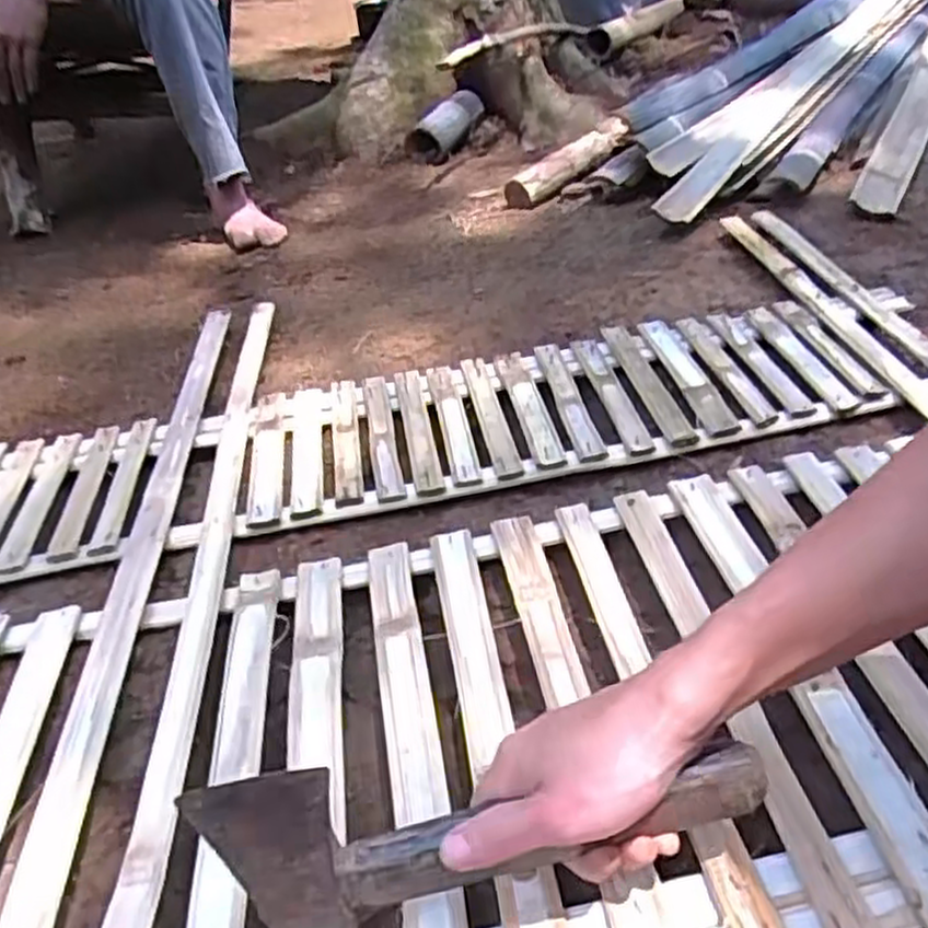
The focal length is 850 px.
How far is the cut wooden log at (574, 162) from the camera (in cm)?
145.4
